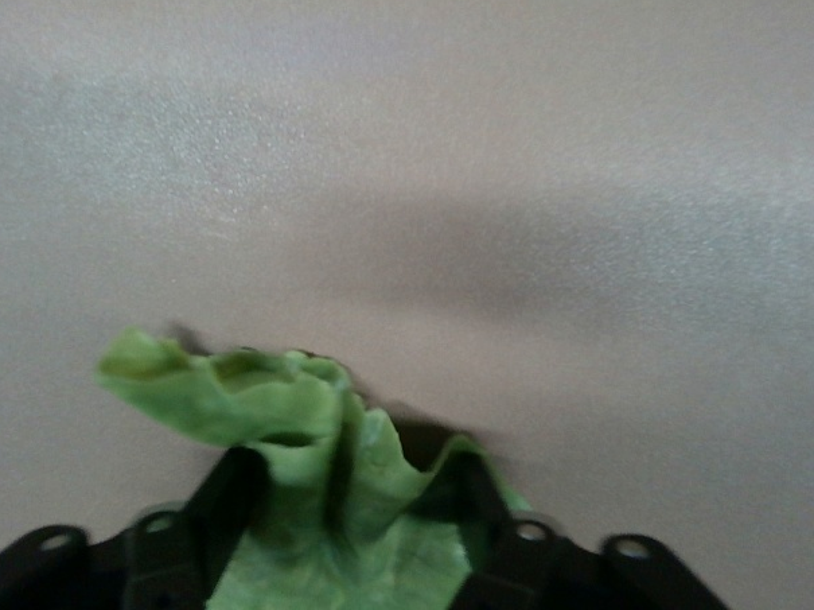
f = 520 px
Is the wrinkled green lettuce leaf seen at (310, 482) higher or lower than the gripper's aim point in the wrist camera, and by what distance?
up 1.7 centimeters
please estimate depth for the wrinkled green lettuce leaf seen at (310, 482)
roughly 13.1 centimeters
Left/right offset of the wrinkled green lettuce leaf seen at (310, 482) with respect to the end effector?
left 0.9 centimeters
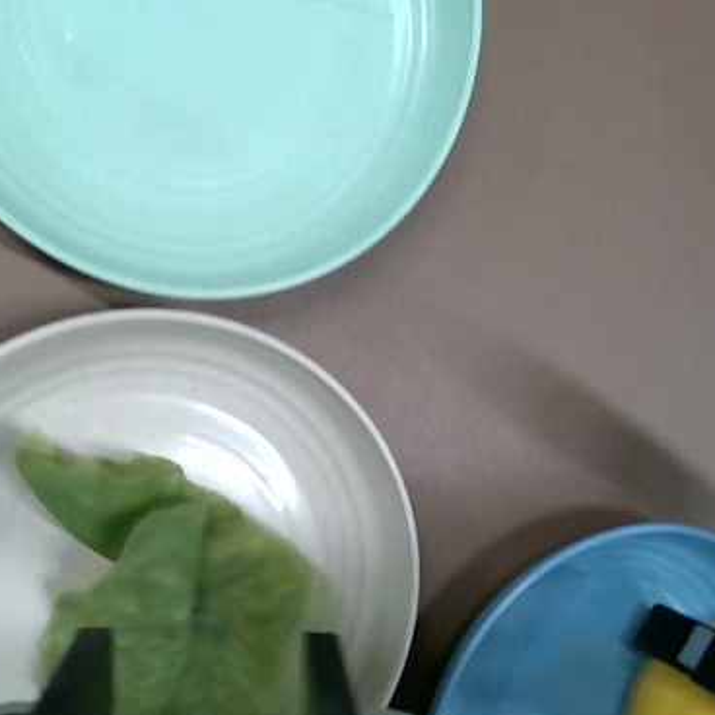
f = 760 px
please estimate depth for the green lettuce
roughly 26.3 centimeters
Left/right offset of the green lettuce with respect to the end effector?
left 1.5 centimeters
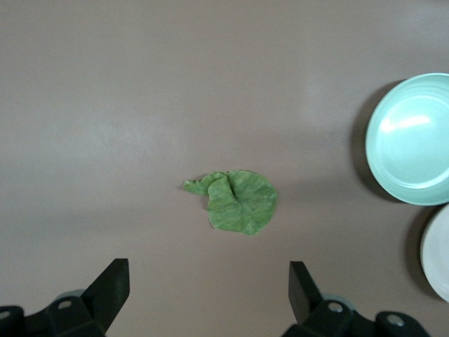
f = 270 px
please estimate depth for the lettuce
roughly 42.9 centimeters
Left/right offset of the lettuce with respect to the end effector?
right 2.9 centimeters
